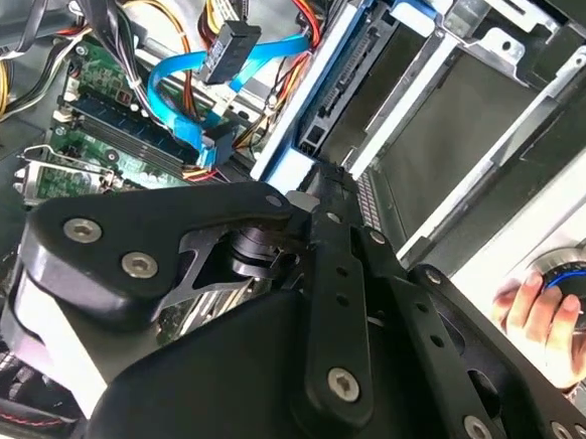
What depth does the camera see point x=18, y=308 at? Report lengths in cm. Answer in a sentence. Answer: It's 7.2cm away.
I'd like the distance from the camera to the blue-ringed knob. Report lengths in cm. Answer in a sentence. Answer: The depth is 36.2cm.
